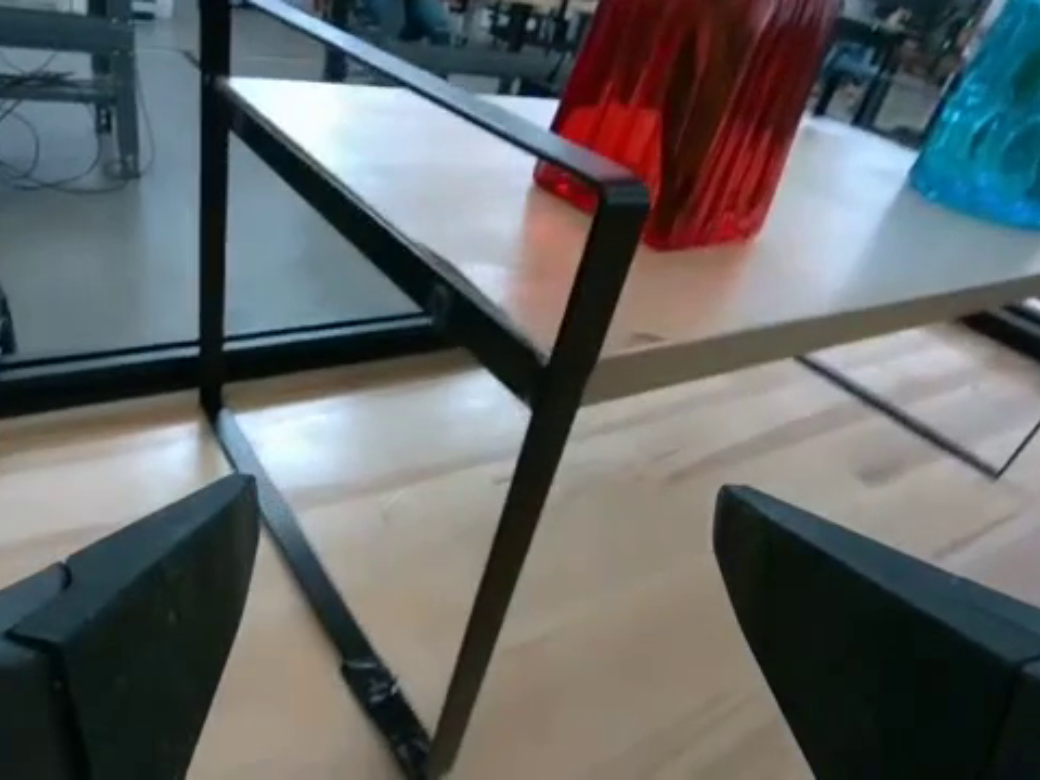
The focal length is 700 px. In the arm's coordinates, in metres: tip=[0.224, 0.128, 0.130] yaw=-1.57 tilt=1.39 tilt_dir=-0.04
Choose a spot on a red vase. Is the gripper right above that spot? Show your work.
Red vase: at (696, 72)
Going straight down, the gripper lands: below the picture
Error right in the picture: about 0.041 m
Error up in the picture: about 0.105 m
Picture right, in the arm's axes = (cos(yaw), sin(yaw)) = (cos(-1.57), sin(-1.57)) = (0.001, -1.000)
Picture up, in the arm's axes = (-sin(yaw), cos(yaw)) = (1.000, 0.001)
Move = error right * picture right + error up * picture up = 0.041 * (0.001, -1.000) + 0.105 * (1.000, 0.001) = (0.105, -0.041) m
Target = tip + move = (0.224, 0.128) + (0.105, -0.041) = (0.329, 0.087) m
Distance to move = sqrt(0.105^2 + (-0.041)^2) = 0.113 m
Lined up (within 0.02 m)? 0.113 >= 0.02, so no
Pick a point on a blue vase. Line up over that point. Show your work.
Blue vase: at (1023, 139)
Going straight down, the gripper lands: below the picture
Error right in the picture: about 0.224 m
Error up in the picture: about 0.219 m
Picture right, in the arm's axes = (cos(yaw), sin(yaw)) = (cos(-1.57), sin(-1.57)) = (0.001, -1.000)
Picture up, in the arm's axes = (-sin(yaw), cos(yaw)) = (1.000, 0.001)
Move = error right * picture right + error up * picture up = 0.224 * (0.001, -1.000) + 0.219 * (1.000, 0.001) = (0.219, -0.224) m
Target = tip + move = (0.224, 0.128) + (0.219, -0.224) = (0.443, -0.096) m
Distance to move = sqrt(0.219^2 + (-0.224)^2) = 0.313 m
Lined up already (within 0.02 m)? 0.313 >= 0.02, so no
